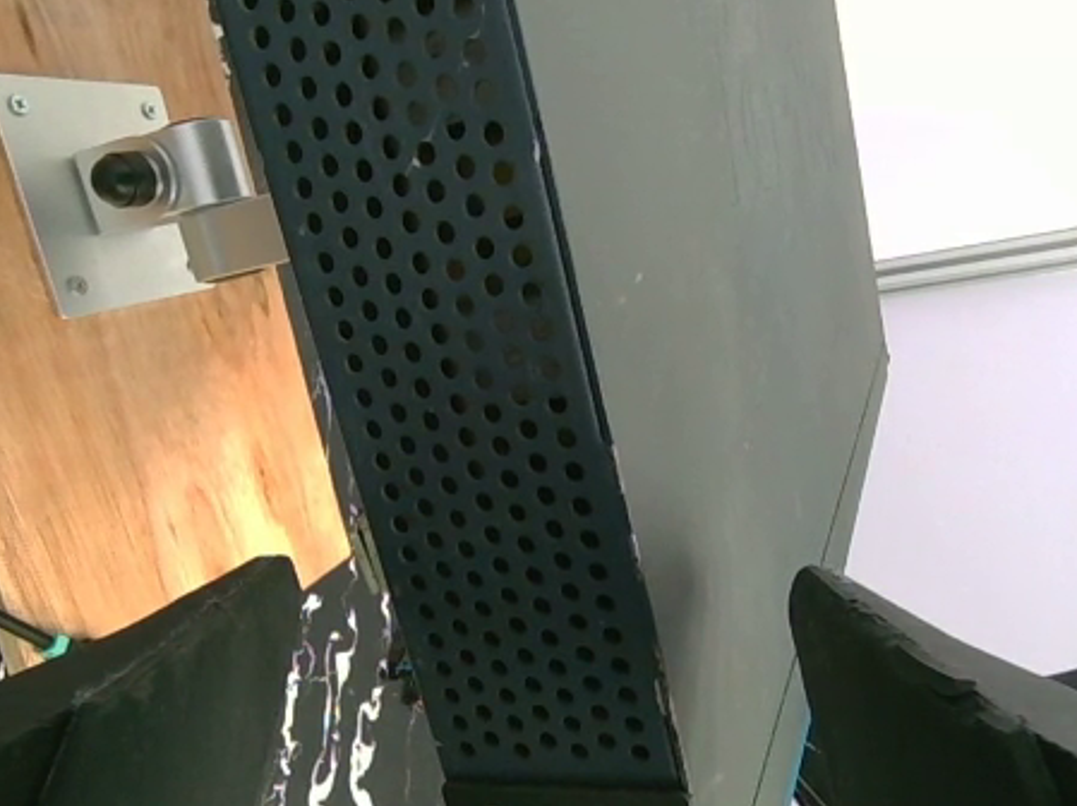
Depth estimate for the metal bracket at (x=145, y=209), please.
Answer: 15.7 inches, roughly.
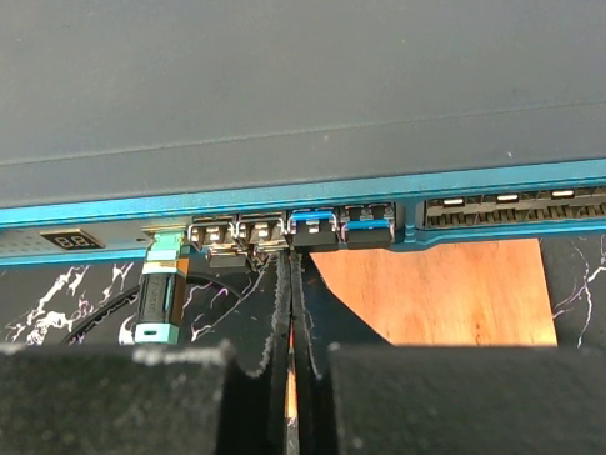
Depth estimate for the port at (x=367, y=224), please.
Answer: 5.0 inches, roughly.
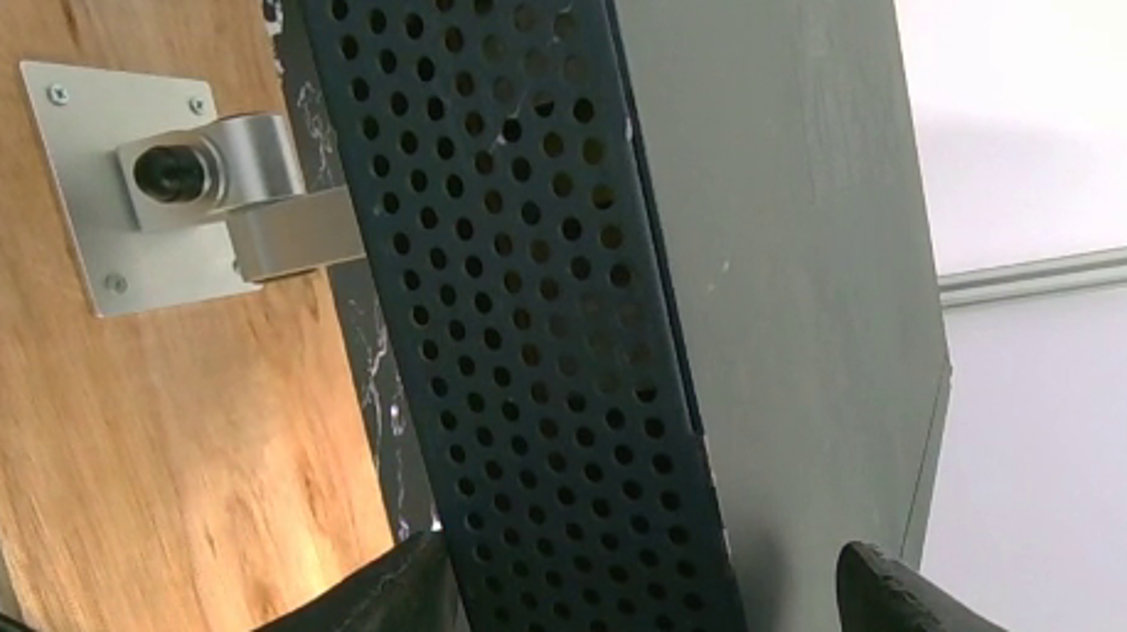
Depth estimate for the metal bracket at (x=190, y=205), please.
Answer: 15.5 inches, roughly.
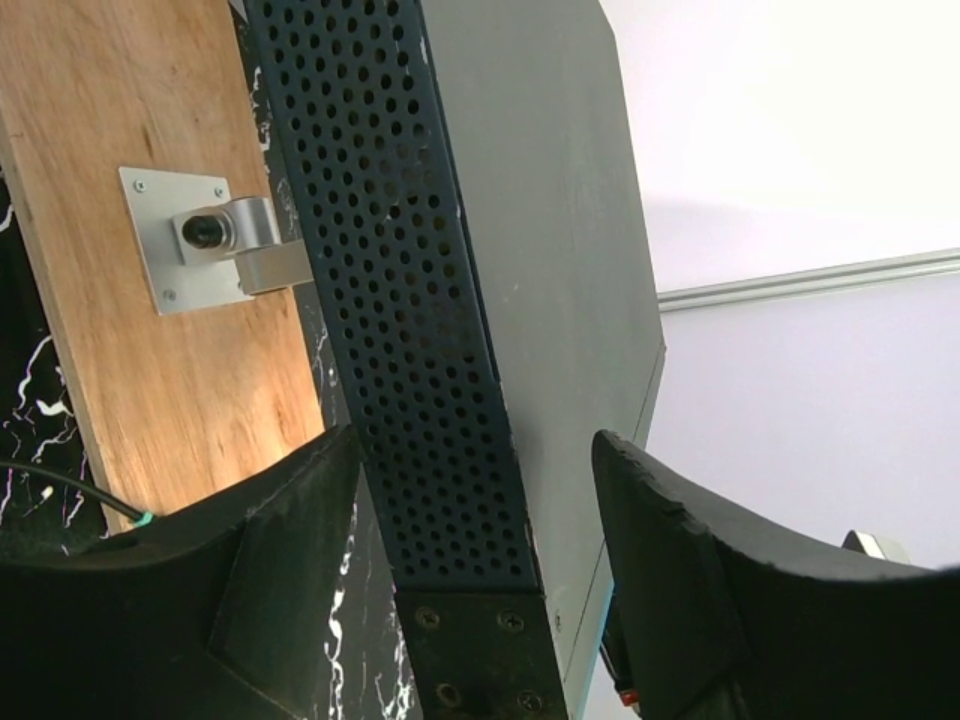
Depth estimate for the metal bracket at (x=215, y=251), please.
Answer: 16.2 inches, roughly.
